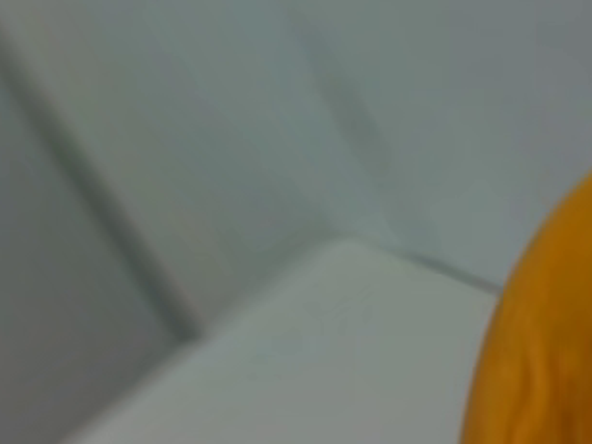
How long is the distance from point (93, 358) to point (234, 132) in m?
0.711

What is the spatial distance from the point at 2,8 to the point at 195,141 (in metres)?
0.314

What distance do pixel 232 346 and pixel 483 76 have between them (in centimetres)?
33.4

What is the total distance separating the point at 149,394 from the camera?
0.814 m

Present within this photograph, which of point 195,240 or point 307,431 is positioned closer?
point 307,431

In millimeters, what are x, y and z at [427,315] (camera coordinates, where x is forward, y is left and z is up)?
(738, -82, -59)

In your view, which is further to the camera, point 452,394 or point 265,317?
point 265,317

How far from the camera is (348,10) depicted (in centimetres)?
59.5

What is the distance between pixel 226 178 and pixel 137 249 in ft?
1.690

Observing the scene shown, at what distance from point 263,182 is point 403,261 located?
5.77 inches

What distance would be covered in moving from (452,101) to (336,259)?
0.888 ft

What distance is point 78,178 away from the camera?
1.398m

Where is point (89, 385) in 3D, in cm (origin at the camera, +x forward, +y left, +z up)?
(150.1, 26.5, -20.9)

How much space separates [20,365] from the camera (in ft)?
4.788

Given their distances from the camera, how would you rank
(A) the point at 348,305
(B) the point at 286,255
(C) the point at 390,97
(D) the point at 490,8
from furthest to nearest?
(B) the point at 286,255 → (A) the point at 348,305 → (C) the point at 390,97 → (D) the point at 490,8

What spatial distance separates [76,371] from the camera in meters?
1.488

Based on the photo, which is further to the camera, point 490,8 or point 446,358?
point 446,358

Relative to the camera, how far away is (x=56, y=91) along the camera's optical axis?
1.192m

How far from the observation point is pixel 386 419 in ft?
2.223

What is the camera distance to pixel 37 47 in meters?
1.132

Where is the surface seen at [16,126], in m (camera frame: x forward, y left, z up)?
(1.357, 0.327, 0.112)

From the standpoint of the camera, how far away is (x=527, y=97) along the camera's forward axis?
532 mm

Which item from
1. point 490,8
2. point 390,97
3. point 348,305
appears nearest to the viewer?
point 490,8
